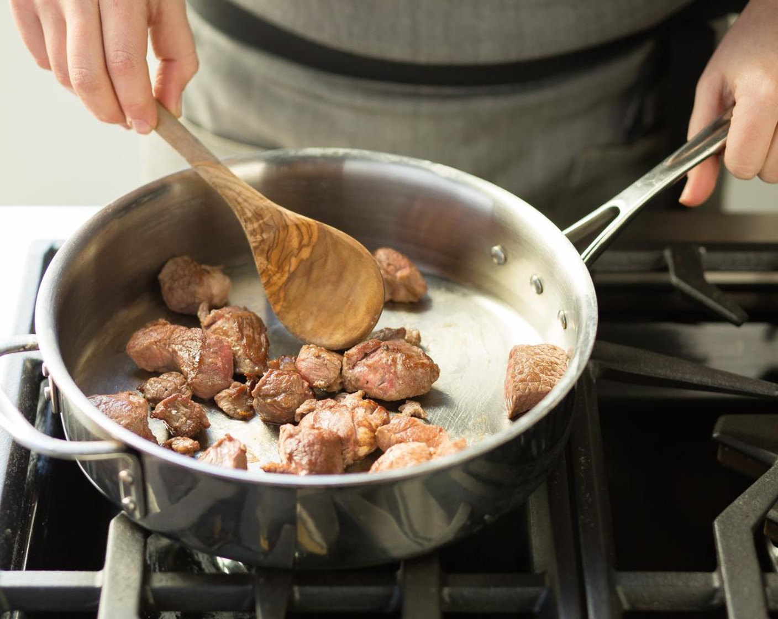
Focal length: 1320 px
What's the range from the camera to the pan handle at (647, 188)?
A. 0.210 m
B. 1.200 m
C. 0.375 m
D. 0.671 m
D
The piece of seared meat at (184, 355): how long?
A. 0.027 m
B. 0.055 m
B
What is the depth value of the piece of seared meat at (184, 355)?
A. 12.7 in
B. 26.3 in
B
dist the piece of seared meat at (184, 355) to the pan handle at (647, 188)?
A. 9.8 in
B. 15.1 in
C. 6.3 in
A
